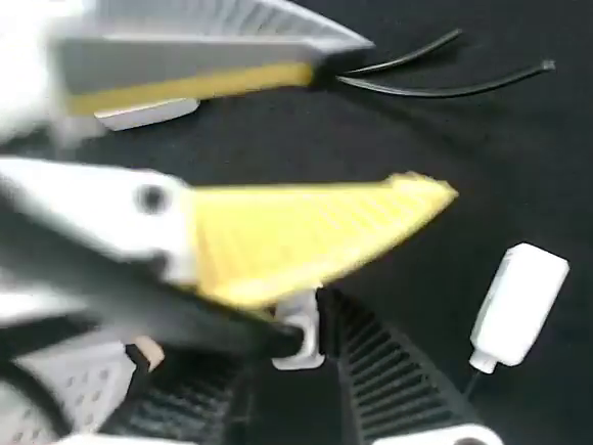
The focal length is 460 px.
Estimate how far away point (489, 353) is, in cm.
19.5
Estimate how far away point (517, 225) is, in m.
0.226
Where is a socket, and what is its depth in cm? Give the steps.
Position in the image: (516, 301)
Opposite edges: (485, 373), (542, 249)
Size in pixels = sqrt((542 - 485)**2 + (373 - 249)**2) = 136 px
Physical size ~ 6.0 cm
Distance = focal length * physical size / size in pixels = 460 * 6.0 / 136 = 20.3 cm
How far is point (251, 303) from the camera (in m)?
0.077
